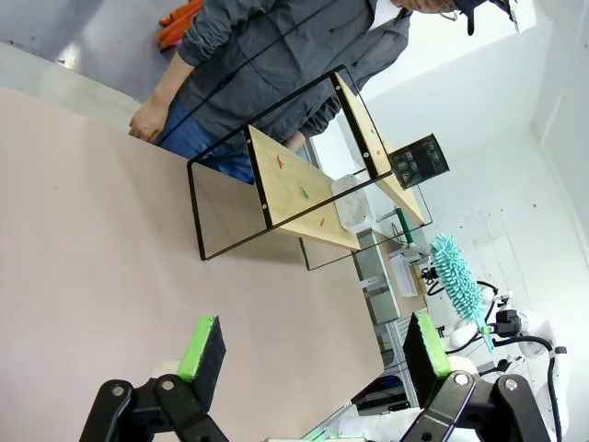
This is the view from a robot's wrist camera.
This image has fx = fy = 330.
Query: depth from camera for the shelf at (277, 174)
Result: 2.0 feet.
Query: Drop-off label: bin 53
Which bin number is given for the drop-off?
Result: The drop-off is bin 53.
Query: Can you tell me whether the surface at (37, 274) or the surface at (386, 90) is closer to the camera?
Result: The surface at (37, 274).
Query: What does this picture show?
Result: A robot gripper's view of a tabletop with a black-framed rack with light wooden shelves, a person standing behind it, and a fluffy teal duster off to the right.
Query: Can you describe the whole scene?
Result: The view is tilted, with two black gripper fingers with green edges at the bottom and a plain pinkish-beige surface on the left. A black-framed rack with light wooden shelves holds a few small colored items, and a person in a dark jacket and blue pants stands behind it. On the right are a fluffy teal duster, some white robotic equipment and pale walls.
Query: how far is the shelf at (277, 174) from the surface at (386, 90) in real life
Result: 7.7 feet.
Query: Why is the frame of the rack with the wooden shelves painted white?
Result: The rack's frame is black, not white.
